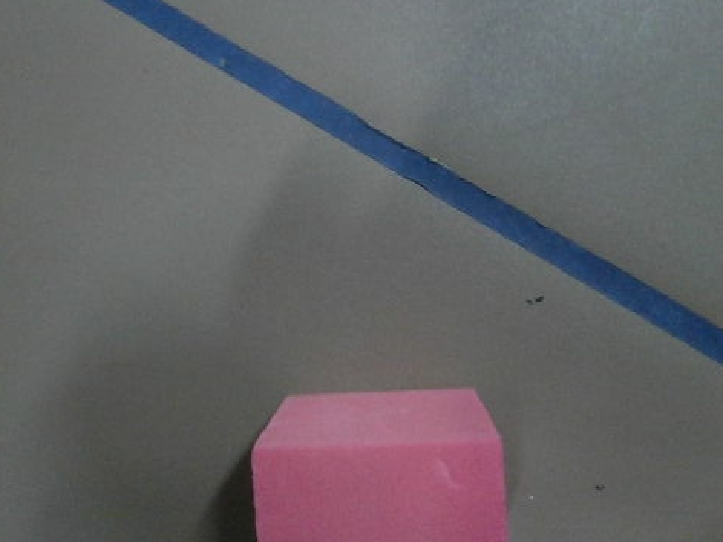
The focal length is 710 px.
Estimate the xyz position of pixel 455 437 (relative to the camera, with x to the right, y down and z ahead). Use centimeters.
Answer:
(2.3, 4.1, 17.7)

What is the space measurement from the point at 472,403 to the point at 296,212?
82 millimetres

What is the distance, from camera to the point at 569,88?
0.227m

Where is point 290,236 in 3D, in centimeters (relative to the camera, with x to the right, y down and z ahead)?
(-2.3, -1.1, 23.2)

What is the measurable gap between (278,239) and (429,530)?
0.103m

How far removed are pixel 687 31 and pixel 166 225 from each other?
7.08 inches

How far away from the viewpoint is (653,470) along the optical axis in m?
0.232

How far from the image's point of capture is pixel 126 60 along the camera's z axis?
9.12 inches

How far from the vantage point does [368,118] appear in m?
0.230

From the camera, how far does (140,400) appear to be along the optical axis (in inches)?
9.30

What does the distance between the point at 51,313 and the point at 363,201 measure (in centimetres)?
11.1

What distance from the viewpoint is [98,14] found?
0.231 meters

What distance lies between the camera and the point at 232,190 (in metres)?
0.232

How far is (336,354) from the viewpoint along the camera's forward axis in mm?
233

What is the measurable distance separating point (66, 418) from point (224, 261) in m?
0.075

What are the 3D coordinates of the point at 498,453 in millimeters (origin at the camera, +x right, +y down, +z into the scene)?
(33, 44, 174)

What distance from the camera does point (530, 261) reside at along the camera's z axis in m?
0.230

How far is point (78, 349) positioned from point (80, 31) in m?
0.106
